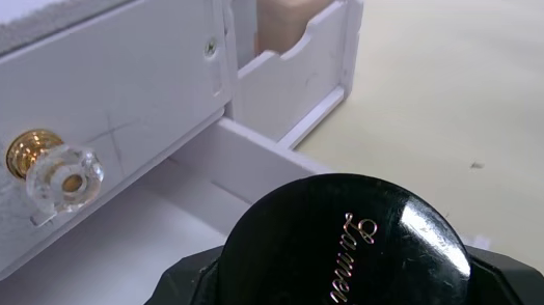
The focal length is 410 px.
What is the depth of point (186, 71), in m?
0.136
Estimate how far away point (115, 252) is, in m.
0.164
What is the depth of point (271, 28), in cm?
21.2
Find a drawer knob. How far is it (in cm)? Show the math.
Pixel: (63, 174)
Opposite edges: (25, 183), (93, 151)
Size in the image = √((93 - 25)² + (183 - 151)²) = 75 px
Actual size ≈ 1.8 cm
Depth = focal length · actual size / size in the image = 410 · 1.8 / 75 = 9.8 cm
